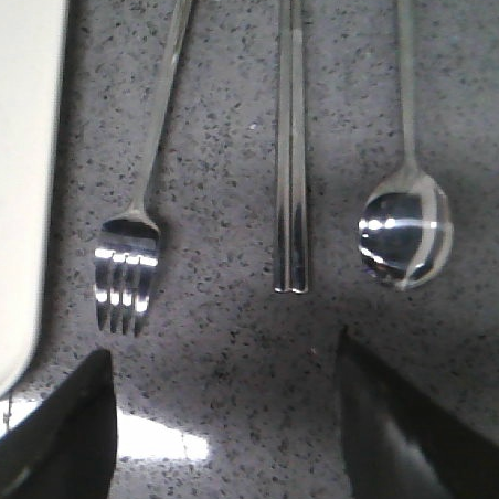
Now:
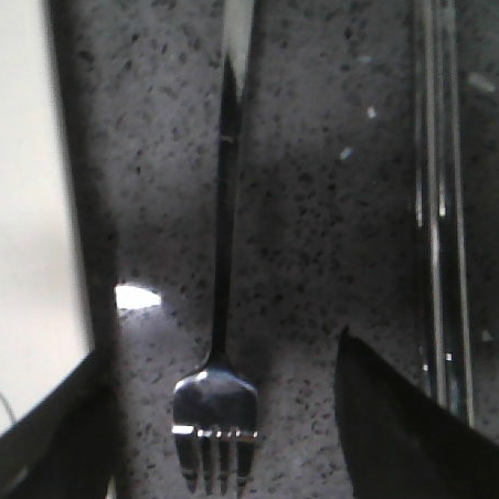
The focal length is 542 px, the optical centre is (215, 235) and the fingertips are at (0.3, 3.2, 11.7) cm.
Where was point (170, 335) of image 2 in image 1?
[106, 207]
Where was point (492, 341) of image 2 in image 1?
[324, 236]
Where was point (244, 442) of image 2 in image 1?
[145, 273]
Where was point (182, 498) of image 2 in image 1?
[91, 334]
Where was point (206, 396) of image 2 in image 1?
[124, 233]
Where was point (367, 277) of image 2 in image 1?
[245, 183]
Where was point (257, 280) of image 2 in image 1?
[173, 176]
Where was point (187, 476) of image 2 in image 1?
[99, 304]
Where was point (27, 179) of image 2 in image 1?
[31, 91]
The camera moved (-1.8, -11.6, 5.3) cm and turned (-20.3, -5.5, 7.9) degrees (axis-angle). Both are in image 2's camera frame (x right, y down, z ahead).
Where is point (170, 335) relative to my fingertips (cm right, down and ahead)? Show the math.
Same point in image 1: (106, 207)
Lens distortion: small
Without the rotation = (106, 207) rotated by (20.3, 5.5, -7.9) degrees = (136, 18)
Disparity in y = 18 - 335 = -317 px
Pixels from centre = 18 - 235 = -217 px
Depth = (focal length * move down - pixels from centre * move ahead) / disparity = (542 * (-11.6) - (-217) * 5.3) / (-317) = (-6287.2 - (-1150.1)) / (-317) = -5137.1 / (-317) = 16.2 cm
Right of the camera = (x - centre x) * depth / focal length = (170 - 215) * 16.2 / 542 = -1.3 cm
Down from the camera = (y - centre y) * depth / focal length = (335 - 235) * 16.2 / 542 = 3.0 cm
From the fingertips = (right, down, depth) - fingertips = (-1.3, 3.0, 16.2) - (0.3, 3.2, 11.7) = (-1.6, -0.2, 4.5) cm
Between the fingers? no
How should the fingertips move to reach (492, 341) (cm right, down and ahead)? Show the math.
Same point in image 1: (324, 236)
Lens distortion: small
Without the rotation = (324, 236) rotated by (20.3, 5.5, -7.9) degrees = (375, 12)
Disparity in y = 12 - 341 = -329 px
Pixels from centre = 12 - 235 = -223 px
Depth = (focal length * move down - pixels from centre * move ahead) / disparity = (542 * (-11.6) - (-223) * 5.3) / (-329) = (-6287.2 - (-1181.9)) / (-329) = -5105.3 / (-329) = 15.5 cm
Right of the camera = (x - centre x) * depth / focal length = (492 - 215) * 15.5 / 542 = 7.9 cm
Down from the camera = (y - centre y) * depth / focal length = (341 - 235) * 15.5 / 542 = 3.0 cm
From the fingertips = (right, down, depth) - fingertips = (7.9, 3.0, 15.5) - (0.3, 3.2, 11.7) = (7.6, -0.2, 3.8) cm
Between the fingers? no
